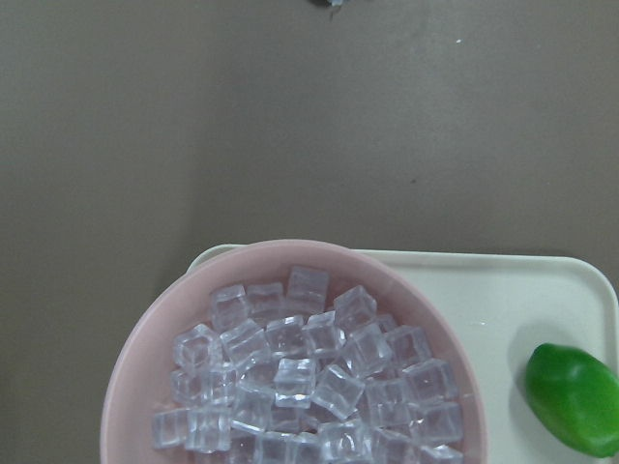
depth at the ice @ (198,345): 28.4 centimetres.
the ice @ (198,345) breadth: 3.1 centimetres.
